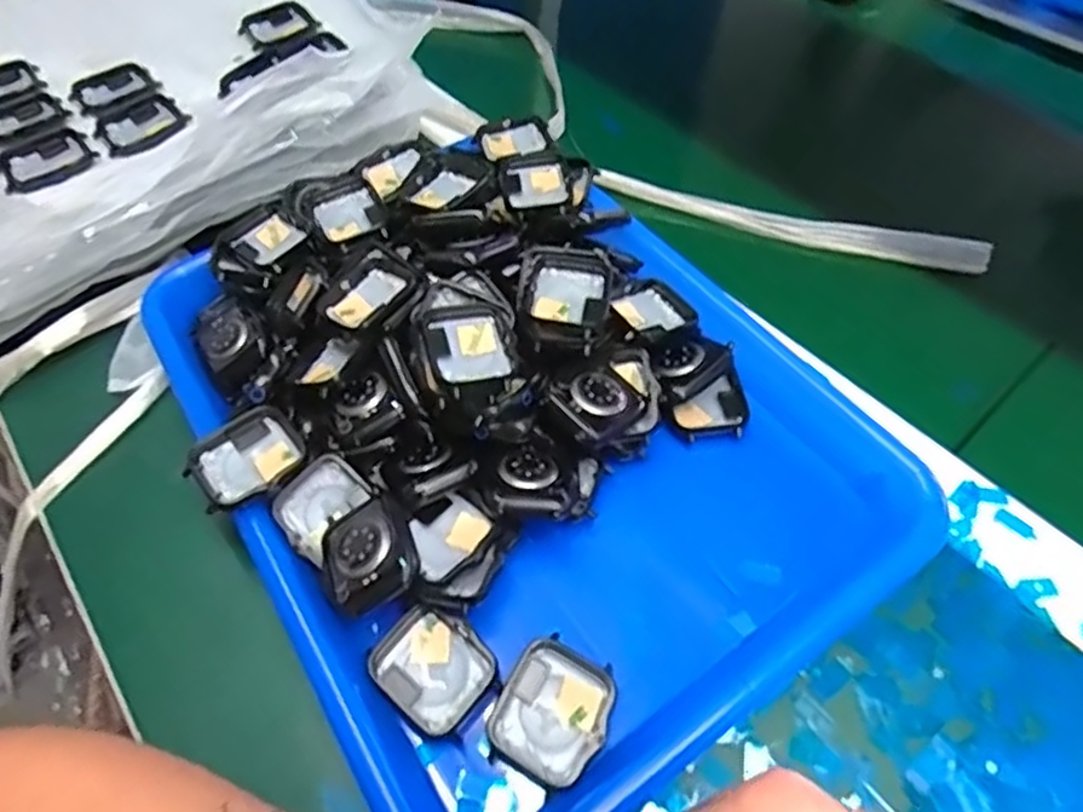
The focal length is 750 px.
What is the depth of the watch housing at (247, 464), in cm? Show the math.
Edge pixels: (202, 491), (292, 426)
Real span: about 4.8 cm
Span in the image = sqrt((292 - 202)^2 + (491 - 426)^2) = 111 px
Distance = focal length * real span / span in the image = 750 * 4.8 / 111 = 32.4 cm
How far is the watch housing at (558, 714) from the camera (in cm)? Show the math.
Edge pixels: (584, 657), (516, 769)
Real span: about 4.9 cm
Span in the image = sqrt((584 - 516)^2 + (769 - 657)^2) = 131 px
Distance = focal length * real span / span in the image = 750 * 4.9 / 131 = 28.1 cm
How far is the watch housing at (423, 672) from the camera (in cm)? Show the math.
Edge pixels: (392, 629), (469, 715)
Real span: about 4.4 cm
Span in the image = sqrt((469 - 392)^2 + (715 - 629)^2) = 115 px
Distance = focal length * real span / span in the image = 750 * 4.4 / 115 = 28.7 cm
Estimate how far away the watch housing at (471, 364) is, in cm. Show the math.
Edge pixels: (471, 301), (471, 413)
Real span: about 4.9 cm
Span in the image = 413 - 301 = 112 px
Distance = focal length * real span / span in the image = 750 * 4.9 / 112 = 32.8 cm
